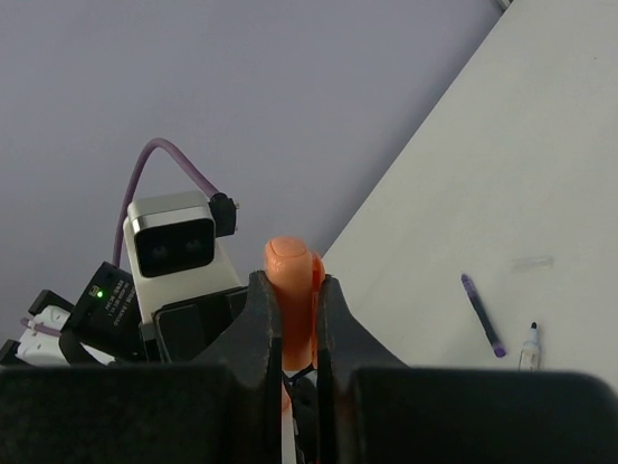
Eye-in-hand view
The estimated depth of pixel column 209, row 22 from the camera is 0.65 m.
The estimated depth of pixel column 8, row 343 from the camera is 0.49 m.
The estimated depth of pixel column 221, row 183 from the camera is 0.72 m.
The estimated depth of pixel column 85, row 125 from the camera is 0.63 m.
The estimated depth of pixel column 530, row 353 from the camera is 0.39 m.
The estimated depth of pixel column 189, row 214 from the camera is 0.23 m.
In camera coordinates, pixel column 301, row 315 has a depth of 0.13 m.
